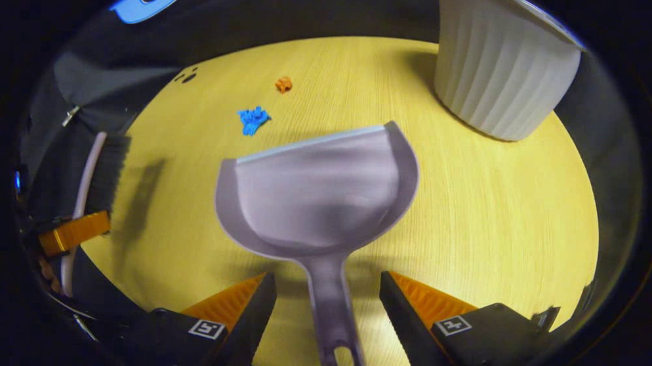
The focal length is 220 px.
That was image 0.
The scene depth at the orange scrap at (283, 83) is 28.8 cm.
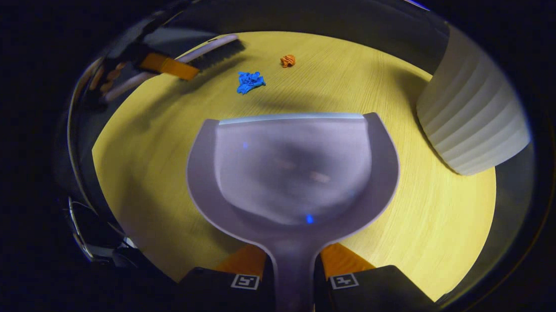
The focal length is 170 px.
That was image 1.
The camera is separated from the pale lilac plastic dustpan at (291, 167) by 15.9 cm.
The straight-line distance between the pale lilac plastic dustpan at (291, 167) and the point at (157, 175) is 19.1 cm.
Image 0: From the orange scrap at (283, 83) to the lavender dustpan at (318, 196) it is 21.7 cm.
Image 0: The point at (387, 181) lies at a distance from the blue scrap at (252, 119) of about 19.4 cm.
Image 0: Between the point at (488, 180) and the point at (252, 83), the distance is 40.6 cm.
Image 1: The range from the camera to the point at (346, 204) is 13.6 cm.
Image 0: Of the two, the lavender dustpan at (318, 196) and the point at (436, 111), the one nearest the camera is the lavender dustpan at (318, 196).
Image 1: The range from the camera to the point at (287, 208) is 14.3 cm.
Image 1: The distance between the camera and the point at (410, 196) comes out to 12.8 cm.
